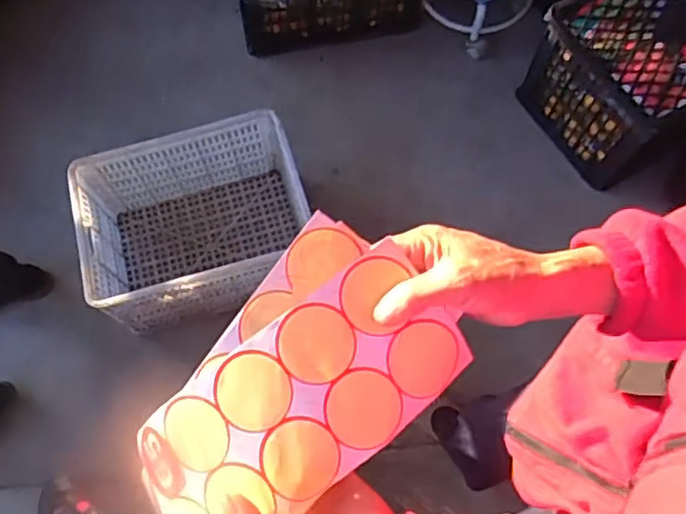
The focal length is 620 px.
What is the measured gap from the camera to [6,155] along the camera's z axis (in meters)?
1.805

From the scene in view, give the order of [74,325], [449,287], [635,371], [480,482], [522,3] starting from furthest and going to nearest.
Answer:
1. [522,3]
2. [74,325]
3. [480,482]
4. [635,371]
5. [449,287]

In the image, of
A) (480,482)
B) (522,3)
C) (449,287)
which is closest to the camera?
(449,287)

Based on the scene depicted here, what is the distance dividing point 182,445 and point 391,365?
151 millimetres

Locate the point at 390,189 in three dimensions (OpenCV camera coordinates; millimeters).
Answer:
(122, -195, 1733)

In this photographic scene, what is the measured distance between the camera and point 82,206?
132.9 centimetres

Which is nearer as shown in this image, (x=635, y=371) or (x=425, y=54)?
(x=635, y=371)

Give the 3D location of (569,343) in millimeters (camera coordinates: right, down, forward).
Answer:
(202, 76, 598)

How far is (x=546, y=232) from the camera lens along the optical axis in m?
1.733

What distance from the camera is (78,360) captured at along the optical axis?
4.913 feet

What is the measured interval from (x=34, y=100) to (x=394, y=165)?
119.6cm

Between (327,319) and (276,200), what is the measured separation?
1.210 metres

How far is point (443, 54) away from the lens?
1791 millimetres

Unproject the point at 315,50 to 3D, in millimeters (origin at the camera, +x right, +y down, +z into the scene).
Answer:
(-89, -613, 1779)

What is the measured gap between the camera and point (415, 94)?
1792 mm

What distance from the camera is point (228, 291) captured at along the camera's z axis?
140.5 cm

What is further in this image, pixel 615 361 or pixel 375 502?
pixel 615 361

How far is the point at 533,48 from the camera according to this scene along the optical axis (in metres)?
1.759

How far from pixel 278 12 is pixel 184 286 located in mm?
821

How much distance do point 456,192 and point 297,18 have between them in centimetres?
65.4

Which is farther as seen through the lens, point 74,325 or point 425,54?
point 425,54

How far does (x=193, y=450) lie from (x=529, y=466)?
32.4 centimetres

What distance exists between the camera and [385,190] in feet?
5.676
